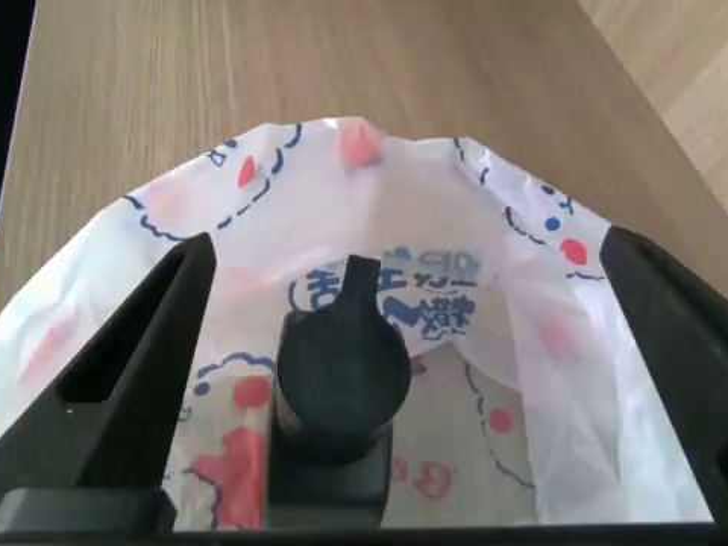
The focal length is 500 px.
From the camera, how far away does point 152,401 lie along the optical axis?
0.09 m

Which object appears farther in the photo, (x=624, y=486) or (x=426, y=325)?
(x=426, y=325)

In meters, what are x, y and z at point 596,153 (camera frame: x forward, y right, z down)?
(0.383, 0.182, -0.093)

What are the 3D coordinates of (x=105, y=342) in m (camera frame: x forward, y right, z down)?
(0.086, -0.045, 0.012)

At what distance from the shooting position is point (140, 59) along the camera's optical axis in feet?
1.09

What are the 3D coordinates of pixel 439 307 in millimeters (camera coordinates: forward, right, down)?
(262, 40, 18)

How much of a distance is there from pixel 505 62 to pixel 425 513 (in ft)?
1.20

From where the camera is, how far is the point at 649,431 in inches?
7.75

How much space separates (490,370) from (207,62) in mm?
275

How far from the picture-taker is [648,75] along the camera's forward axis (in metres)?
0.40

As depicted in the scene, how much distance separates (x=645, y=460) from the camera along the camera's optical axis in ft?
0.65

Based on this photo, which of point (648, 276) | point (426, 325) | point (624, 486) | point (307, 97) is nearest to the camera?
point (648, 276)

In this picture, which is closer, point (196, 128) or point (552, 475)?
point (552, 475)

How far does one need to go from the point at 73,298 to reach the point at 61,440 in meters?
0.07

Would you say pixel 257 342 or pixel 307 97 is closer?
pixel 257 342

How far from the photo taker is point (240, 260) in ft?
0.62

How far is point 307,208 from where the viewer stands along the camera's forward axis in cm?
19.6

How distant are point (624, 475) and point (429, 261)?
12.5 cm

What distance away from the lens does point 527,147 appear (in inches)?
14.67

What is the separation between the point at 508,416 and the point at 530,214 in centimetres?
10.1

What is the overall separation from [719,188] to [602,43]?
0.648 ft

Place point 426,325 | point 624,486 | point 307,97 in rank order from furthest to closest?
point 307,97
point 426,325
point 624,486

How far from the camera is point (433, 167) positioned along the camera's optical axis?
21.4 centimetres
